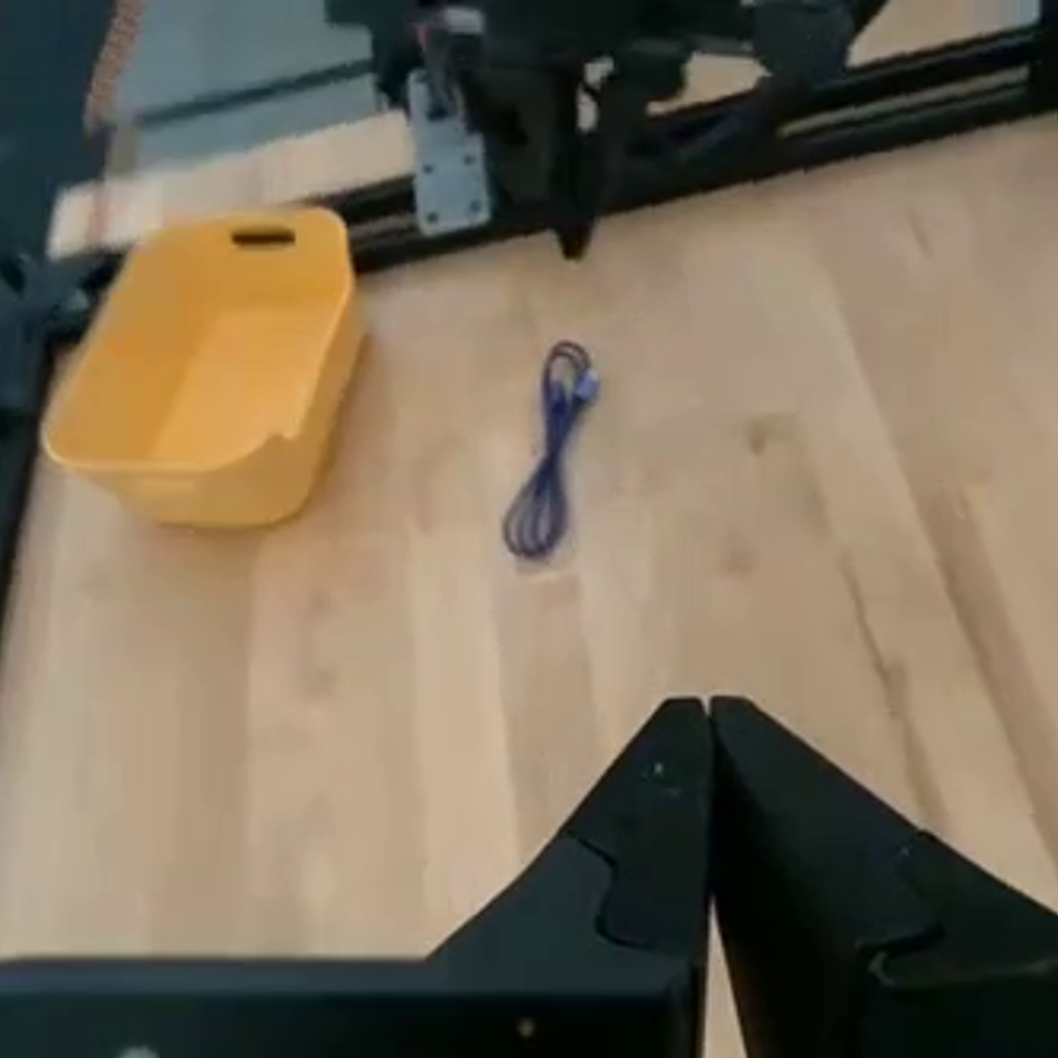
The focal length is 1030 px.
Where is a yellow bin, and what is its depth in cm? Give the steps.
Pixel: (195, 408)
Endpoints: (146, 515), (298, 211)
Size in the image = √((298 - 146)² + (515 - 211)²) = 340 px
Physical size ≈ 21.4 cm
Distance from the camera = focal length × physical size / size in the image = 1030 × 21.4 / 340 = 64.8 cm
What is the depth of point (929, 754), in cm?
47.7
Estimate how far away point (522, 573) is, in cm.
56.8
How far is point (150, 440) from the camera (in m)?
0.654
